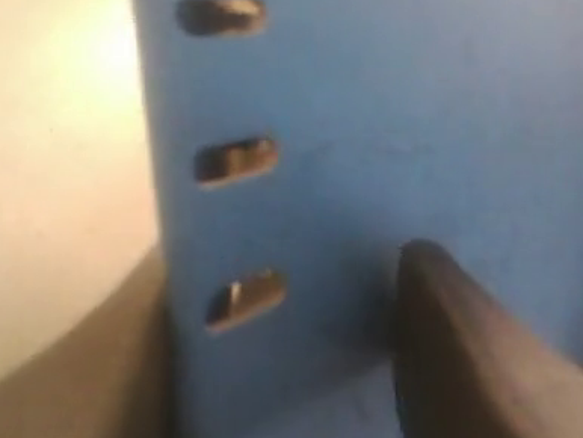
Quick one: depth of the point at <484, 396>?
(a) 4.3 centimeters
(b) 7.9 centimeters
b
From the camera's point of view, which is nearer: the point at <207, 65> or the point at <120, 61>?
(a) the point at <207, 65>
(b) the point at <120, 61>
a
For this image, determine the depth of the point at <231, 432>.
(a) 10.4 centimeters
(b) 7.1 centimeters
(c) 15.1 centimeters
a
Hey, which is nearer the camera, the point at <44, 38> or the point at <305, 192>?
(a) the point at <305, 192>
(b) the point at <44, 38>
a
